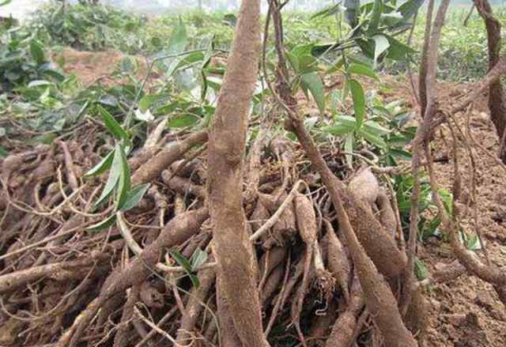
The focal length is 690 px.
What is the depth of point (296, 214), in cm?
117.8
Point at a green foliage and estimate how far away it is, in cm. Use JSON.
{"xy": [191, 264], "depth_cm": 111.7}
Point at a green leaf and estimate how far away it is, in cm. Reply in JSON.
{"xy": [122, 179], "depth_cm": 101.8}
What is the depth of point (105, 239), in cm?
129.6
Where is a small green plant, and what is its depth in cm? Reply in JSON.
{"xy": [116, 175], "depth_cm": 102.8}
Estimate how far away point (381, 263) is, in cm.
105.0
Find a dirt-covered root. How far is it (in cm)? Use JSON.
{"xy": [355, 212], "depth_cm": 102.8}
